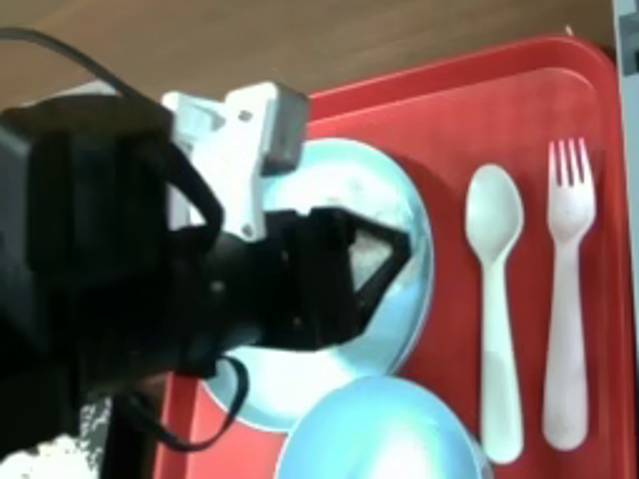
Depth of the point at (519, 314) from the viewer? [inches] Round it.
17

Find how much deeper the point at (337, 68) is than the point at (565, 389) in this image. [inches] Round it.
7

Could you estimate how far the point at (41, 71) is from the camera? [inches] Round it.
31

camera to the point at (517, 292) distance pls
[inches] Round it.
17

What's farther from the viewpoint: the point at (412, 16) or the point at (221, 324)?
point at (412, 16)

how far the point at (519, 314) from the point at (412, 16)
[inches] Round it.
9

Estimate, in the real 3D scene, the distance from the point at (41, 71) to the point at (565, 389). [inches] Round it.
24

